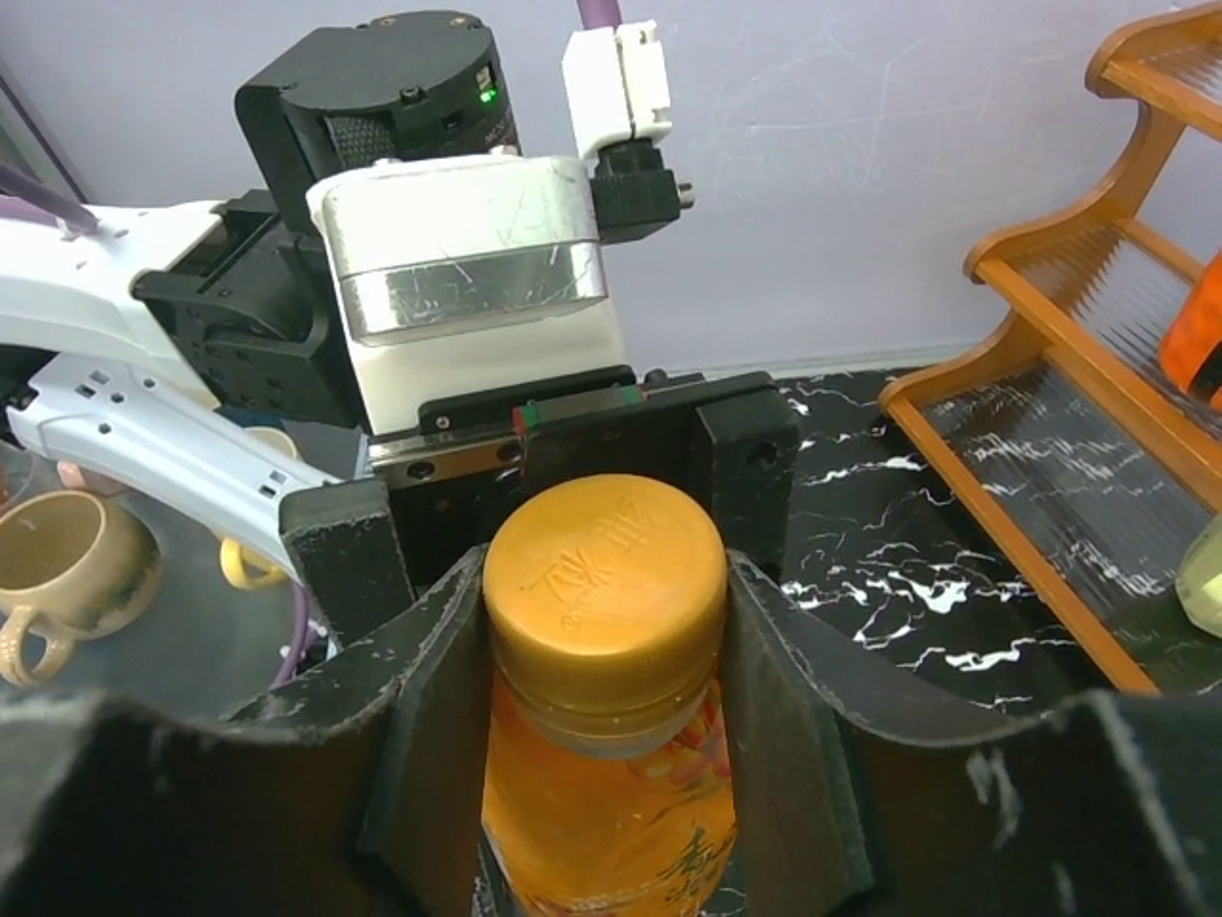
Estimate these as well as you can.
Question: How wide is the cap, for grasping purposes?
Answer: The cap is roughly 0.036 m across.

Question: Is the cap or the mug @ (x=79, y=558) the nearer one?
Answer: Depth-wise, of the cap and the mug @ (x=79, y=558), the nearer is the cap.

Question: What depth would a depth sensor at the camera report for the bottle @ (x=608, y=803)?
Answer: Judging by eye, the bottle @ (x=608, y=803) is 0.128 m from the camera.

